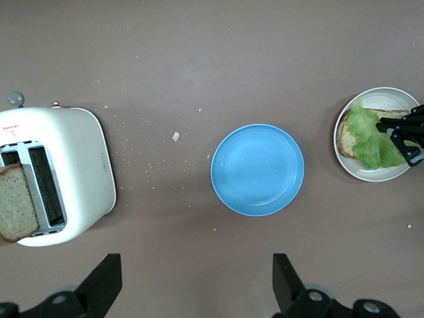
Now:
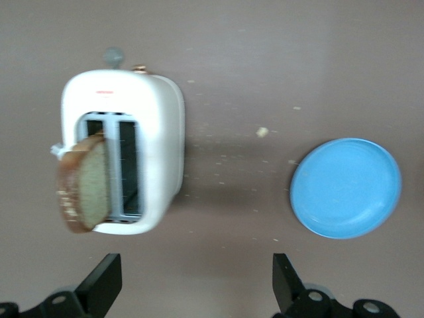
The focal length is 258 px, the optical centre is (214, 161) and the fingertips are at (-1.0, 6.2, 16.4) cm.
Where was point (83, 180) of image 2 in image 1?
out of view
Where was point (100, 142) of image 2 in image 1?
[13, 168]
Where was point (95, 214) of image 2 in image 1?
[17, 228]
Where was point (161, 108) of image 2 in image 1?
[63, 132]
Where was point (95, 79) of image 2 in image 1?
[2, 118]
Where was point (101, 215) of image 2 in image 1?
[26, 229]
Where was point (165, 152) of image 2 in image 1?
[77, 167]
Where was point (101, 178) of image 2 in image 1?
[21, 198]
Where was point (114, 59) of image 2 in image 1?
[18, 100]
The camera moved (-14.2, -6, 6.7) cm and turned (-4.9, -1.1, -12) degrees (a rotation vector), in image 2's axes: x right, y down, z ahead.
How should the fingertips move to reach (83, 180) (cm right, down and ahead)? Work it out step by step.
Match in image 1: out of view, so can't triangulate
Depth by eye ≈ 28.0 cm
Right of the camera ≈ -14.4 cm
Down from the camera ≈ 2.1 cm
From the fingertips = (right, down, depth) − fingertips = (-14.4, 2.1, 28.0) − (-1.0, 6.2, 16.4) = (-13.4, -4.1, 11.6) cm
Between the fingers? no
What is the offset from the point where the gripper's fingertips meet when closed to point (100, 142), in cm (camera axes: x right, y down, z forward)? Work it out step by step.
Match in image 1: (13, 168)
Lens distortion: small
With the camera's turn undone = (13, 168) rotated by (4.9, 1.1, 12) degrees = (24, 105)
Parallax in x = 24 − 100 = -76 px
Pixels from centre = 24 − 214 = -190 px
Depth = (focal length × move right − pixels from centre × move ahead) / parallax = (258 × (-14.2) − (-190) × 6.7) / (-76) = (-3663.6 − (-1273)) / (-76) = -2390.6 / (-76) = 31.5 cm
Right of the camera = (x − centre x) × depth / focal length = (100 − 214) × 31.5 / 258 = -13.9 cm
Down from the camera = (y − centre y) × depth / focal length = (142 − 161) × 31.5 / 258 = -2.3 cm
From the fingertips = (right, down, depth) − fingertips = (-13.9, -2.3, 31.5) − (-1.0, 6.2, 16.4) = (-12.9, -8.5, 15.1) cm
Between the fingers? no
